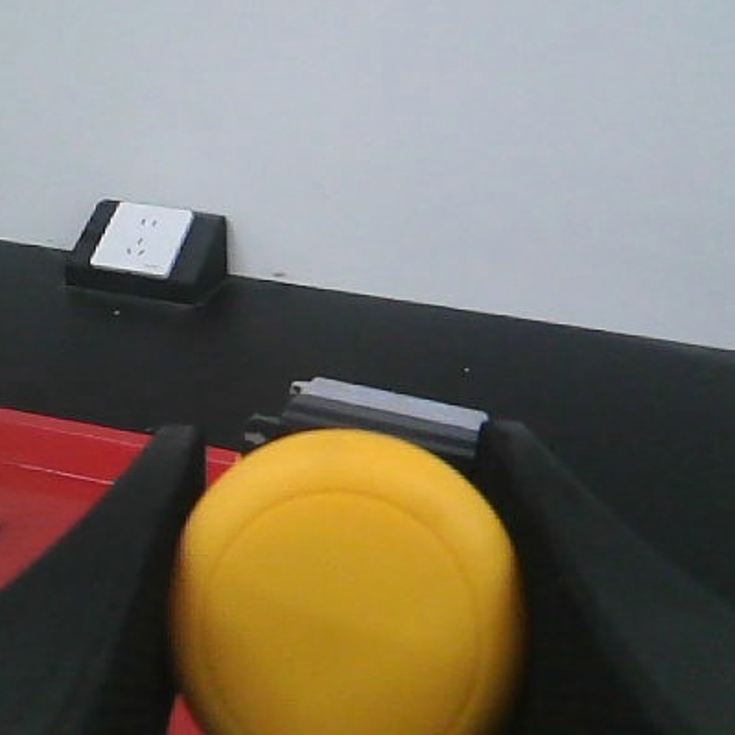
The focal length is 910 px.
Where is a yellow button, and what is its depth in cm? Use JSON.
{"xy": [347, 586], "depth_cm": 9.5}
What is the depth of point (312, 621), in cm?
9.4
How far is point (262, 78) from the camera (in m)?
0.904
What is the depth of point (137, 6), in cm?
91.0
